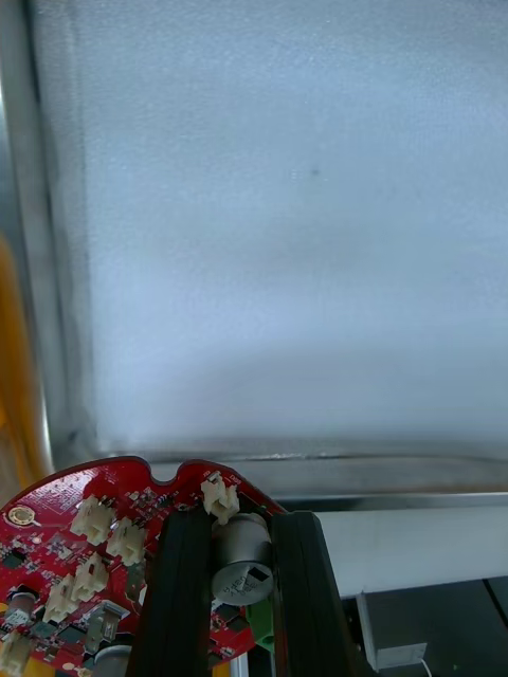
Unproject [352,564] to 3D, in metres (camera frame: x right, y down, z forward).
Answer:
(0.079, 0.172, 0.301)

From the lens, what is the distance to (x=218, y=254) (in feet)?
0.618

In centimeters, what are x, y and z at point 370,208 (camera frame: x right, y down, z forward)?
(5.7, -5.4, 18.7)

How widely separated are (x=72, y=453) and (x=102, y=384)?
1.52 inches

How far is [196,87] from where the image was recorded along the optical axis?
0.160 m

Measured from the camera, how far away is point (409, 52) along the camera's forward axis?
0.537 ft

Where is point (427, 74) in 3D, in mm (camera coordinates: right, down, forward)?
(75, -104, 168)

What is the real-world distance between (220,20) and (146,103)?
0.132 feet

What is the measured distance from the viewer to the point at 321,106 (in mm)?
168

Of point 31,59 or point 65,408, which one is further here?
point 65,408

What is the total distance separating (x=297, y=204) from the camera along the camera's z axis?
0.183 m

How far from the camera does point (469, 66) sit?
0.552 ft

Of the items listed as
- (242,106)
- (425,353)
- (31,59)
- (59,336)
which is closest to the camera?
(31,59)

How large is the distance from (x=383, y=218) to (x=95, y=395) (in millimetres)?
164

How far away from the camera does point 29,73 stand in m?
0.141

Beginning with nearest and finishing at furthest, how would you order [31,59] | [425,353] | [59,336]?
[31,59] → [59,336] → [425,353]

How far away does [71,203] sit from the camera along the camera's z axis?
172 mm

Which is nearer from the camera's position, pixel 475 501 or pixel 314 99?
pixel 314 99

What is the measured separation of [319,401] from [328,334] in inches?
1.60

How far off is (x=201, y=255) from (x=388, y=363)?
115mm

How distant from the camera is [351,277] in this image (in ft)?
0.657

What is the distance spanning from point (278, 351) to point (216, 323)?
36 mm

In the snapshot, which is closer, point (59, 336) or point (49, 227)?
point (49, 227)
